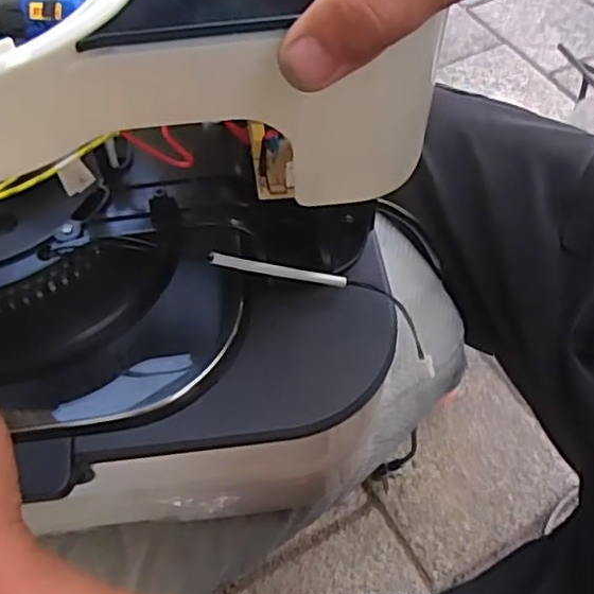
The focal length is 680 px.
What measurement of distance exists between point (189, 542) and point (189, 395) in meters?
0.17

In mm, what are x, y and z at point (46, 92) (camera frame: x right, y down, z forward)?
(-88, -72, 227)

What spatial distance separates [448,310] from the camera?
53.9cm

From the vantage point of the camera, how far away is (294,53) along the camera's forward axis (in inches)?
9.04

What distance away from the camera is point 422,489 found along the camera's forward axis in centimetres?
90.2

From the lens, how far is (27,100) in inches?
8.86

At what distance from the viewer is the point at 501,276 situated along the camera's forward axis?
513 millimetres

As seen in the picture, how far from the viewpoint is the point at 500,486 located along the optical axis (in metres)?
0.91

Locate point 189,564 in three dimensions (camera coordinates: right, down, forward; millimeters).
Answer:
(-72, 173, 454)

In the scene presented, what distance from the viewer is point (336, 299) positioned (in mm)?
352

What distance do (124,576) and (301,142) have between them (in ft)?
1.01

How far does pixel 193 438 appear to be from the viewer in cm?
31.9

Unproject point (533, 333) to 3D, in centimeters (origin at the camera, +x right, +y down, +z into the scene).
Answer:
(16.7, 2.4, 50.1)

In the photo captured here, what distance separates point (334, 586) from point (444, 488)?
0.617ft

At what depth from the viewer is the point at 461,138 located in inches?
20.50

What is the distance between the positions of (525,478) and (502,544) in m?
0.09

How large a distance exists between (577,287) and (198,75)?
351 millimetres

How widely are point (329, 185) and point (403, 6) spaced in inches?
4.02
